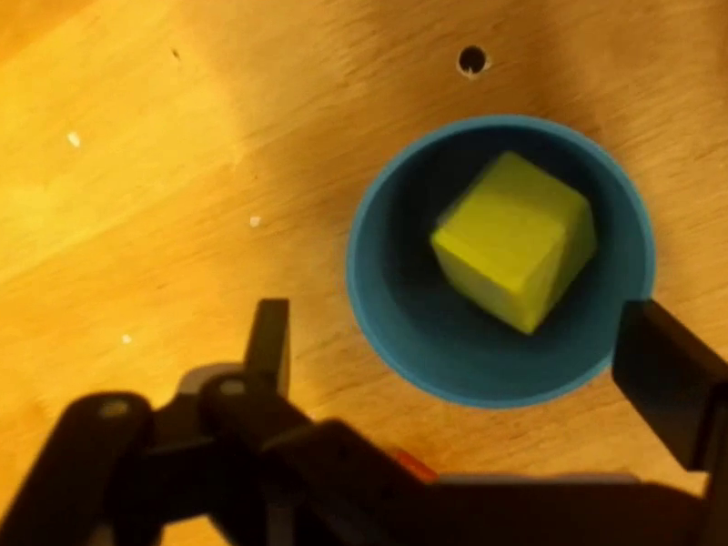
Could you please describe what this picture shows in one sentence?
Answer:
A yellow block sits inside a round blue container on a wooden surface, with dark gripper parts visible along the bottom and right edges.
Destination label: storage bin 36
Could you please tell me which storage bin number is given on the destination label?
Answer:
The destination label gives storage bin 36.
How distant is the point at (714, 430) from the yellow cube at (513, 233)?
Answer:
approx. 10.2 centimetres
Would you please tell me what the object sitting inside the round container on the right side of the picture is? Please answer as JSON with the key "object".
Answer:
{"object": "yellow cube"}
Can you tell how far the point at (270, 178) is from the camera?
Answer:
approx. 27.9 centimetres
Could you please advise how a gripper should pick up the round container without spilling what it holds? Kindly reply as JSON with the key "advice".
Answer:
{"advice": "Grip it gently by opposite sides, keep it upright, and lift it slowly so the contents stay inside."}
